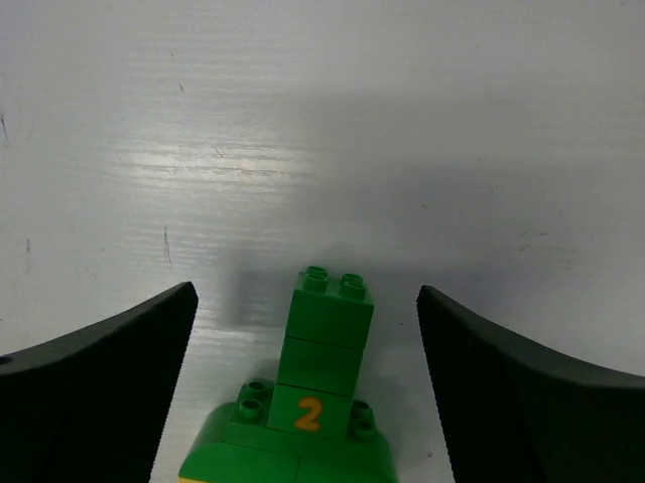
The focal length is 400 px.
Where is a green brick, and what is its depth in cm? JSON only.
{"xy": [324, 367], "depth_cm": 14.9}
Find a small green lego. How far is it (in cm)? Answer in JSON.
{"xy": [305, 420], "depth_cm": 15.3}
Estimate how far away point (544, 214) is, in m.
0.173
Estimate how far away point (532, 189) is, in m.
0.171
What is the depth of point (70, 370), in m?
0.076
